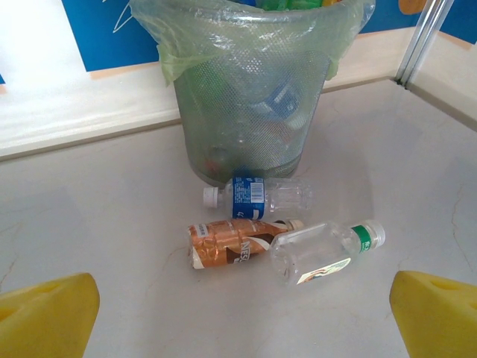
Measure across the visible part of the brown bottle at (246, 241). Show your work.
Physical span ~ 5.1 cm
Edges: (243, 219), (249, 258)
Apparent span = sqrt((249 - 243)**2 + (258 - 219)**2) = 39 px
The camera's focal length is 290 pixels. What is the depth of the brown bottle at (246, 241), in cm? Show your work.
Depth = focal length * physical span / apparent span = 290 * 5.1 / 39 = 37.9 cm
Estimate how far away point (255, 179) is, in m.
0.430
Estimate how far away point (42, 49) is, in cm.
46.6
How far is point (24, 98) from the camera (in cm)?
50.2
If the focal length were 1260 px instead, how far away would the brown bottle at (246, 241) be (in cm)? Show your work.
Depth = focal length * physical span / apparent span = 1260 * 5.1 / 39 = 164.8 cm
